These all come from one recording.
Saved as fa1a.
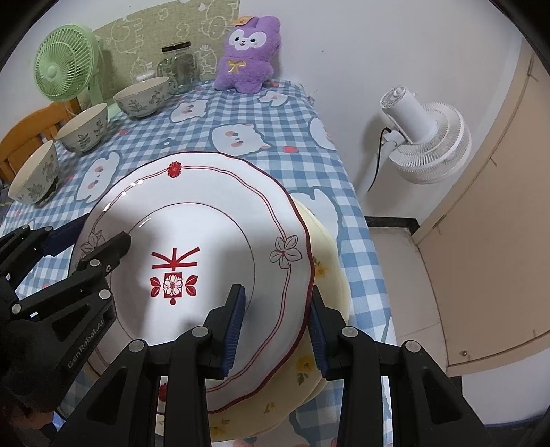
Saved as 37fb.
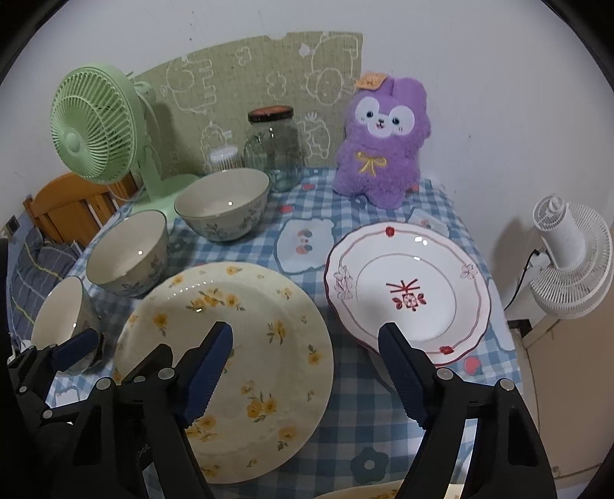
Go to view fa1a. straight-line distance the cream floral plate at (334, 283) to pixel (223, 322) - 3.1 inches
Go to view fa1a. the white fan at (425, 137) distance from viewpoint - 17.1 inches
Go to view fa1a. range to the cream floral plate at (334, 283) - 5.2 inches
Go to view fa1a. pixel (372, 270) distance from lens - 7.3 inches
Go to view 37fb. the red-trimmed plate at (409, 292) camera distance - 9.2 inches
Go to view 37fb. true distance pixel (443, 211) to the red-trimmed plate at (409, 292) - 7.5 inches
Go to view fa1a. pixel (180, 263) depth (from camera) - 5.5 inches
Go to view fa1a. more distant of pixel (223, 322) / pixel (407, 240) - pixel (407, 240)
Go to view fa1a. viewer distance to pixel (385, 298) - 6.6 inches
